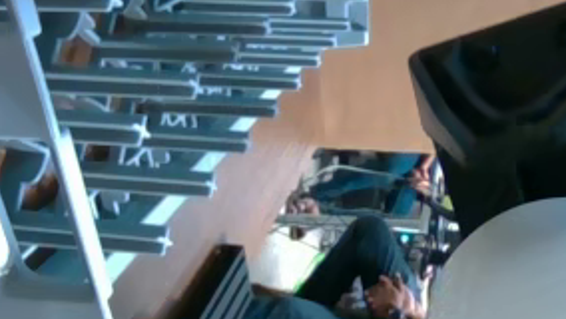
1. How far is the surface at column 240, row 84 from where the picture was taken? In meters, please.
0.483
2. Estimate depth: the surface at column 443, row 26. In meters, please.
0.785
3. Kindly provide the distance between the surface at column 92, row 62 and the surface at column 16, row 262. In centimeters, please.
17.3
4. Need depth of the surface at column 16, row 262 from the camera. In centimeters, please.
25.2
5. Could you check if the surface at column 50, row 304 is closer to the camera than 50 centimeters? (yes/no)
yes
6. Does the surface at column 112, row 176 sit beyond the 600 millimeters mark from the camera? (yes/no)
no
